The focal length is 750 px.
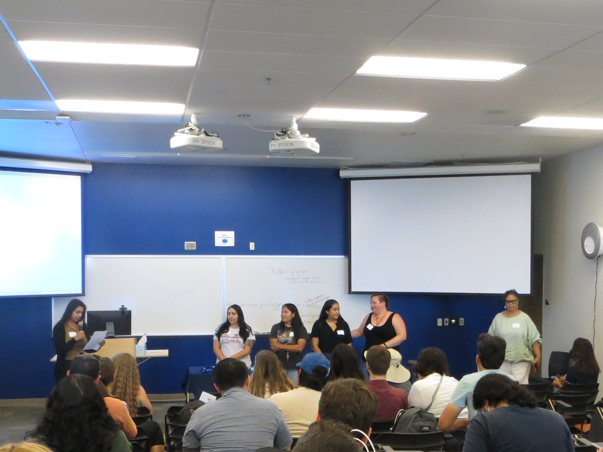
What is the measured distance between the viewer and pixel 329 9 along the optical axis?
4.33 metres

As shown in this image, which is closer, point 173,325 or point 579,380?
point 579,380

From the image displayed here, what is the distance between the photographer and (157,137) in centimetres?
906

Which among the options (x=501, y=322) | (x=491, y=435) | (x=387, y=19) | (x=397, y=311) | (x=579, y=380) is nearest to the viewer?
(x=491, y=435)

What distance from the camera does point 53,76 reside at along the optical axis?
6.00m

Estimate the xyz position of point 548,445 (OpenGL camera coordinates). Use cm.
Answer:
(113, -100, -332)

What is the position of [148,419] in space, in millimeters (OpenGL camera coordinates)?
(-1059, -1341, -5155)

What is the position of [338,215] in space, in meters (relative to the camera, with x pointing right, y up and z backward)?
(0.56, 0.15, -11.41)

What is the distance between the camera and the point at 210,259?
36.2 feet

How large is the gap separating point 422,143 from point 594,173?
91.8 inches

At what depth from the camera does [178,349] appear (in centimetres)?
1088

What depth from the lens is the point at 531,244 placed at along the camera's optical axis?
1041 centimetres

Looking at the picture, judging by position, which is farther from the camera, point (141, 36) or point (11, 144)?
point (11, 144)

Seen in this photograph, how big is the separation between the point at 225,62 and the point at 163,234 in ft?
19.4

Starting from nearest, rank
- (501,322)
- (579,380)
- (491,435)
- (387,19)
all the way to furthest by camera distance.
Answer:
(491,435) < (387,19) < (579,380) < (501,322)

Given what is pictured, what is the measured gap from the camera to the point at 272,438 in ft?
12.2

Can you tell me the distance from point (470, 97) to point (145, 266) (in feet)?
19.3

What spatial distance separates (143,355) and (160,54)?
17.7 ft

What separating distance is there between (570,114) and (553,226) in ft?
11.5

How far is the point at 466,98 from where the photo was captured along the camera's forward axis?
22.0 feet

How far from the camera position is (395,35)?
15.9 ft

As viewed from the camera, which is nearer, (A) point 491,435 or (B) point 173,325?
(A) point 491,435

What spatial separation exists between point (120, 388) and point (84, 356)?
2.81 feet
